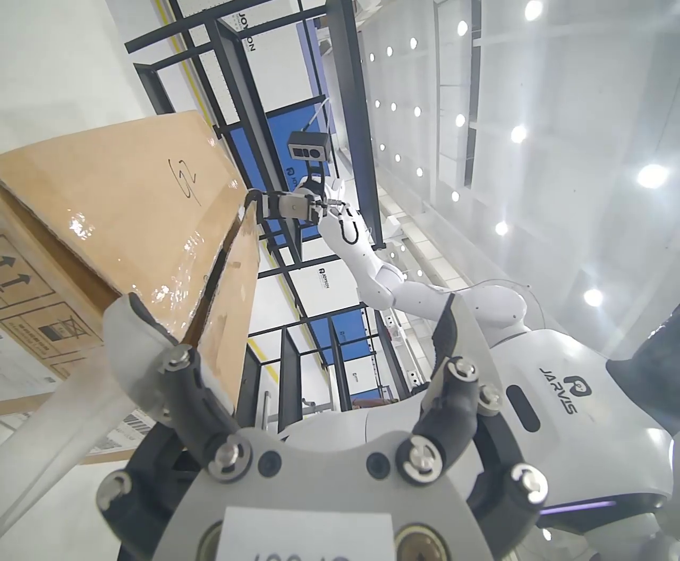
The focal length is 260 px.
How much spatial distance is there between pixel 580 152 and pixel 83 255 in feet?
16.836

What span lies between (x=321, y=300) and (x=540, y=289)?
383.3 centimetres

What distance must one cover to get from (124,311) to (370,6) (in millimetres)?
6074

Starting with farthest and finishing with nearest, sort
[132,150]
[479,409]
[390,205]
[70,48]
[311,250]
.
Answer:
[390,205] → [311,250] → [70,48] → [132,150] → [479,409]

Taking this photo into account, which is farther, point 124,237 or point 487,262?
point 487,262

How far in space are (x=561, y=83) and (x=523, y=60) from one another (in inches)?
25.92

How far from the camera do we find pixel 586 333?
3.743 meters

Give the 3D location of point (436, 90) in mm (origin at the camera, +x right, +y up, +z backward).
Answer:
(1996, 3495, -4371)

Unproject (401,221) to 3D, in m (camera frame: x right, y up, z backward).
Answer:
(1.823, 1.516, -6.004)

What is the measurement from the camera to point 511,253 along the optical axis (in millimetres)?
4700

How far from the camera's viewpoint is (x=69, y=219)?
0.359 ft

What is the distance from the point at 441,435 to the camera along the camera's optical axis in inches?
2.42

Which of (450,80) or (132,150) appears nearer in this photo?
(132,150)

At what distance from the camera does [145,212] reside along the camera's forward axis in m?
0.165

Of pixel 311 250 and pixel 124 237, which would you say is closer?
pixel 124 237

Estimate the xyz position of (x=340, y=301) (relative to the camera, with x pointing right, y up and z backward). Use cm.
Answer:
(25.2, -25.8, -406.7)

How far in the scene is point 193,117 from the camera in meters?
0.294

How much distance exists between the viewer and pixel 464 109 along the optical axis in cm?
411.6

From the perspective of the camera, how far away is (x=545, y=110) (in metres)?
3.411

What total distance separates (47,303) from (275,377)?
8.187ft

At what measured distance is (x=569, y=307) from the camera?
3928mm

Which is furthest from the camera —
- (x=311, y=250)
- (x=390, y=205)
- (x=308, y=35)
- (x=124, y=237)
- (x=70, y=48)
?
(x=390, y=205)

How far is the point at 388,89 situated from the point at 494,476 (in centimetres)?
692.4
